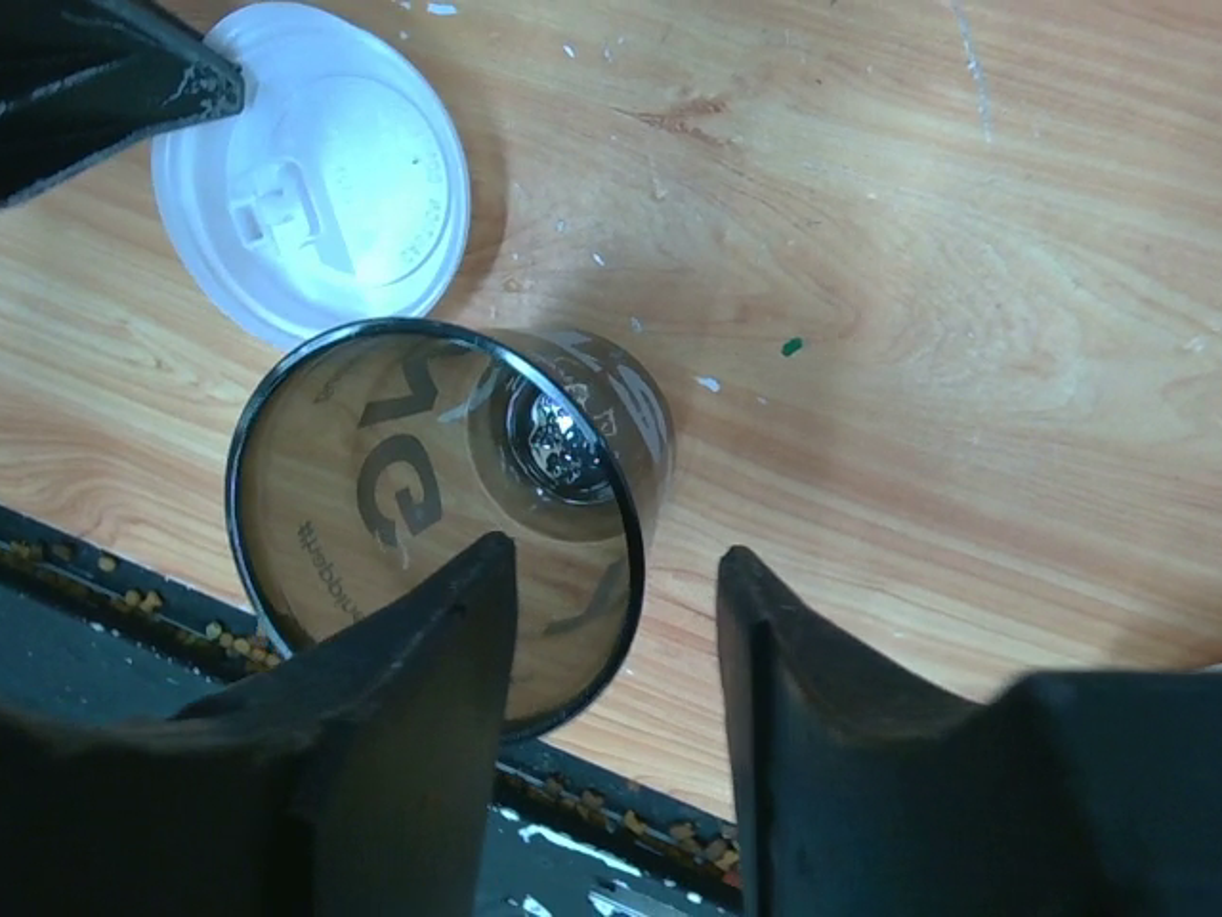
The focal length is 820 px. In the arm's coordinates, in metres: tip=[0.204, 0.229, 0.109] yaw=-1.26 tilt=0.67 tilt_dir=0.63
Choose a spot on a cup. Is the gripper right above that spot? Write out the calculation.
Cup: pixel (432, 434)
Where the gripper would land: (707, 438)
Gap right in the image ≈ -0.064 m
Gap up in the image ≈ 0.008 m
Image right, in the arm's axes = (cos(yaw), sin(yaw)) = (cos(-1.26), sin(-1.26)) = (0.306, -0.952)
Image up, in the arm's axes = (-sin(yaw), cos(yaw)) = (0.952, 0.306)
Move = gap right × image right + gap up × image up = -0.064 × (0.306, -0.952) + 0.008 × (0.952, 0.306) = (-0.012, 0.063) m
New position = tip + move = (0.204, 0.229) + (-0.012, 0.063) = (0.192, 0.292) m
Distance to move = √((-0.012)² + 0.063²) = 0.064 m
Lined up (within 0.02 m)? 0.064 ≥ 0.02, so no
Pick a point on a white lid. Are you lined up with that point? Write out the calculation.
White lid: pixel (308, 190)
Where the gripper would land: (707, 438)
Gap right in the image ≈ -0.117 m
Gap up in the image ≈ 0.071 m
Image right, in the arm's axes = (cos(yaw), sin(yaw)) = (cos(-1.26), sin(-1.26)) = (0.306, -0.952)
Image up, in the arm's axes = (-sin(yaw), cos(yaw)) = (0.952, 0.306)
Move = gap right × image right + gap up × image up = -0.117 × (0.306, -0.952) + 0.071 × (0.952, 0.306) = (0.032, 0.133) m
New position = tip + move = (0.204, 0.229) + (0.032, 0.133) = (0.236, 0.362) m
Distance to move = √(0.032² + 0.133²) = 0.137 m
Lined up (within 0.02 m)? 0.137 ≥ 0.02, so no
